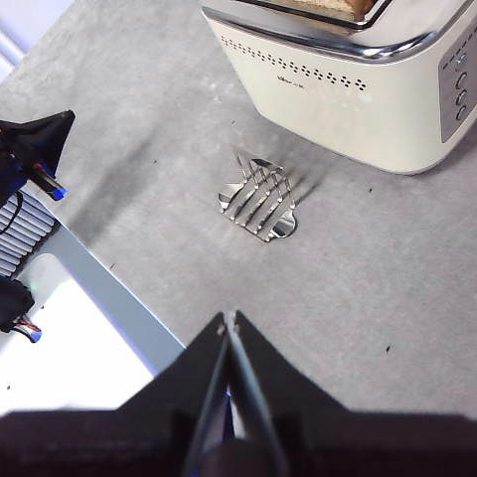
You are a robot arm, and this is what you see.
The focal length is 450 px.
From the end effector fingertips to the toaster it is 0.28 metres.
